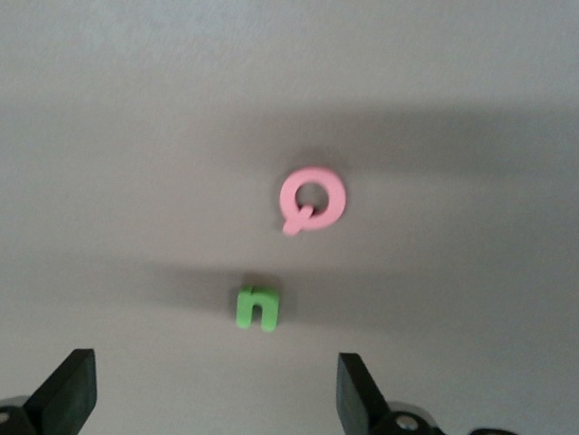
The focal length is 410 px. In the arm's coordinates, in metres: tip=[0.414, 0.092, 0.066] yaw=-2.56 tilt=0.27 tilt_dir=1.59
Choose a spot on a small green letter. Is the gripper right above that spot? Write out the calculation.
Small green letter: pixel (264, 297)
Going straight down, the gripper lands at: (243, 285)
Gap right in the image ≈ 0.013 m
Gap up in the image ≈ -0.005 m
Image right, in the arm's axes = (cos(yaw), sin(yaw)) = (cos(-2.56), sin(-2.56)) = (-0.836, -0.549)
Image up, in the arm's axes = (-sin(yaw), cos(yaw)) = (0.549, -0.836)
Move = gap right × image right + gap up × image up = 0.013 × (-0.836, -0.549) + (-0.005) × (0.549, -0.836) = (-0.014, -0.003) m
Target = tip + move = (0.414, 0.092) + (-0.014, -0.003) = (0.400, 0.089) m
Distance to move = √((-0.014)² + (-0.003)²) = 0.014 m
Lined up (within 0.02 m)? 0.014 < 0.02, so yes
